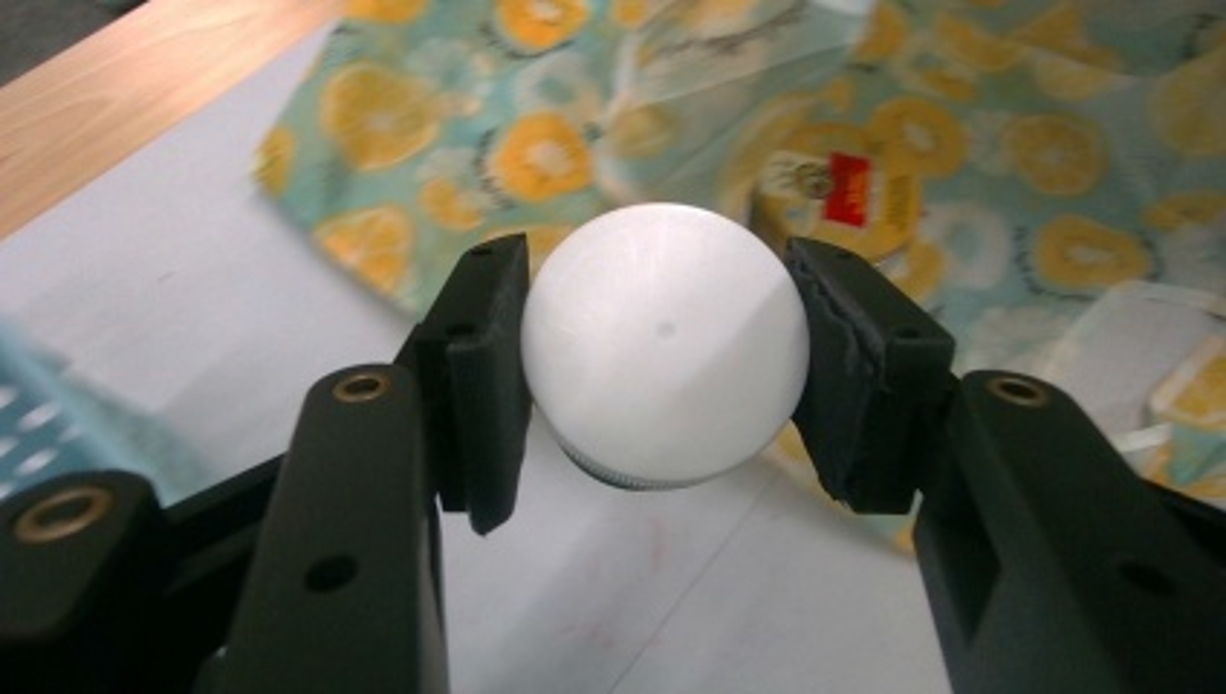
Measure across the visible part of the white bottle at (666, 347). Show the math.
True span ≈ 3.8 cm
Endpoints: (602, 218), (727, 469)
Apparent span = sqrt((727 - 602)^2 + (469 - 218)^2) = 280 px
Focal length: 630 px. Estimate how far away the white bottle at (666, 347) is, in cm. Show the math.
Distance from the camera = focal length * true span / apparent span = 630 * 3.8 / 280 = 8.6 cm
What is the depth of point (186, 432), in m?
0.234
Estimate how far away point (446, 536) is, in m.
0.227
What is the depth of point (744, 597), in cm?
22.7
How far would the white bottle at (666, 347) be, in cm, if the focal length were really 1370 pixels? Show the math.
Distance from the camera = focal length * true span / apparent span = 1370 * 3.8 / 280 = 18.6 cm
